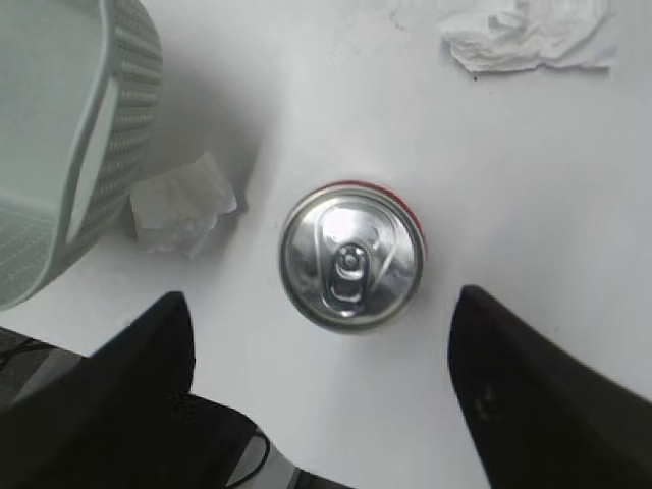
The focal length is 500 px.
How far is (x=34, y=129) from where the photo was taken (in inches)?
12.94

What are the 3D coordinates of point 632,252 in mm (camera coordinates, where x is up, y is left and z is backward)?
(-16, -189, -314)

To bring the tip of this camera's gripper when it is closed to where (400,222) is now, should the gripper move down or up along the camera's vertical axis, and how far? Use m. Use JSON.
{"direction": "up", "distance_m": 0.027}

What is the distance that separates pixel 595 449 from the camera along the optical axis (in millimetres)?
64

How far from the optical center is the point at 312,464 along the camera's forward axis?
13.70 inches

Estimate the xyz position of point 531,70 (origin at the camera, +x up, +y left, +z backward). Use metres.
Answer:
(0.095, -0.124, -0.308)

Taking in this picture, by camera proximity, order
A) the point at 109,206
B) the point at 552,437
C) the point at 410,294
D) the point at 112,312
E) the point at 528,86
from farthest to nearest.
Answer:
1. the point at 112,312
2. the point at 528,86
3. the point at 109,206
4. the point at 410,294
5. the point at 552,437

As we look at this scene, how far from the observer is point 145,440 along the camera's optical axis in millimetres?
93

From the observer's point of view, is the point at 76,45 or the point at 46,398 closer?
the point at 46,398

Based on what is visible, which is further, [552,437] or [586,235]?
[586,235]

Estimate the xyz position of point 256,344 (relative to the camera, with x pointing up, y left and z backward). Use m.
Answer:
(-0.082, 0.049, -0.343)

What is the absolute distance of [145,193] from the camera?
324 millimetres

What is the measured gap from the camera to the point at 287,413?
0.346 m

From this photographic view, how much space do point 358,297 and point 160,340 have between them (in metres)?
0.098

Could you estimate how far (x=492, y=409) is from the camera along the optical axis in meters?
0.099

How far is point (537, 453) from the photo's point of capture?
0.263 ft

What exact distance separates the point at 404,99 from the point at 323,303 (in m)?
0.177

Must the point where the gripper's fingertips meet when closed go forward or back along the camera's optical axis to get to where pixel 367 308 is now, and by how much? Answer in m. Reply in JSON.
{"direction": "forward", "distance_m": 0.066}

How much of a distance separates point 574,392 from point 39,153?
0.349 metres

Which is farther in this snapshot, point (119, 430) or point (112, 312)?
point (112, 312)

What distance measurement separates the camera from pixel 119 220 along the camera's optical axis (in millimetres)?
342

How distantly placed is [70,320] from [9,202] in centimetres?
8.9

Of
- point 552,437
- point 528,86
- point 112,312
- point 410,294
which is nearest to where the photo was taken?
point 552,437

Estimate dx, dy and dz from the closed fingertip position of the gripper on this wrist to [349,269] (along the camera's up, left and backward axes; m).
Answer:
(0.009, -0.009, -0.064)

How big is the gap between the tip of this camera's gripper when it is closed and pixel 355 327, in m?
0.070

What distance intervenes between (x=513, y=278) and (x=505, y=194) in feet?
0.180
